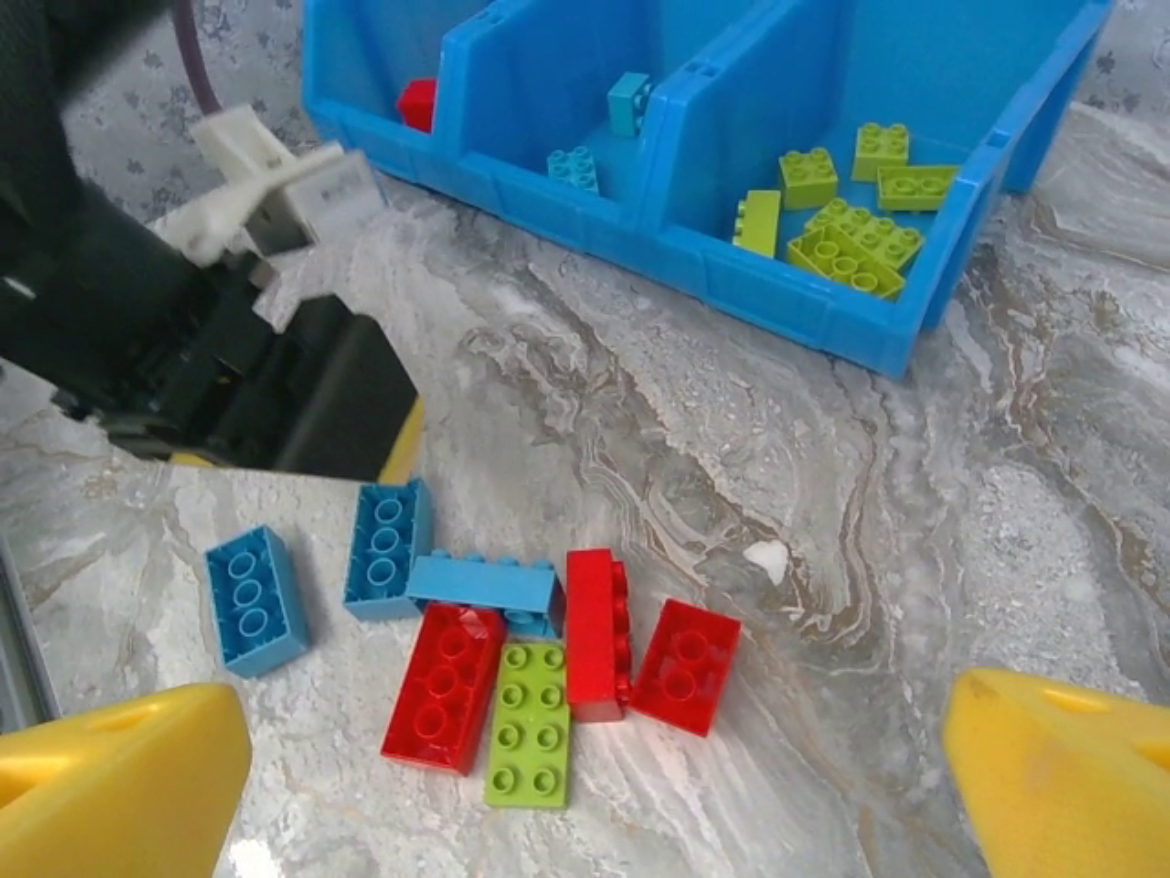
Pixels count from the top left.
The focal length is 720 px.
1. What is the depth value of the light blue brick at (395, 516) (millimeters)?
Somewhere near 339 millimeters.
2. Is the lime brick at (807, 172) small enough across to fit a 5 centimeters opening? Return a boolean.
True
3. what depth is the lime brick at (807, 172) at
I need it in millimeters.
I'd say 446 millimeters.
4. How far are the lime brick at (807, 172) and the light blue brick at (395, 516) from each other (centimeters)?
About 32.4 centimeters apart.
